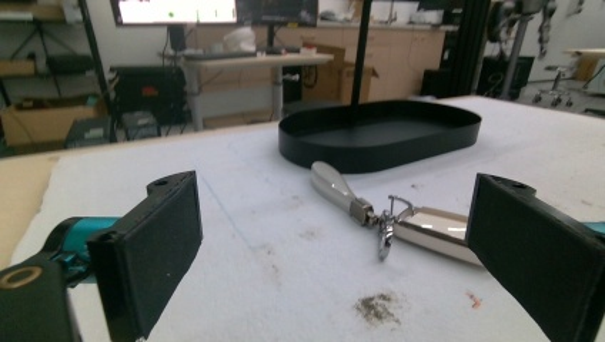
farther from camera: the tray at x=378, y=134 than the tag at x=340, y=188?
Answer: Yes.
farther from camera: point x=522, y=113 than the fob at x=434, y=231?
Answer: Yes.
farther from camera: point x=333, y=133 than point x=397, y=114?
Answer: No.
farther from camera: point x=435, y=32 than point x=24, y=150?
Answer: Yes.
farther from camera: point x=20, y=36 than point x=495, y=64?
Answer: No.
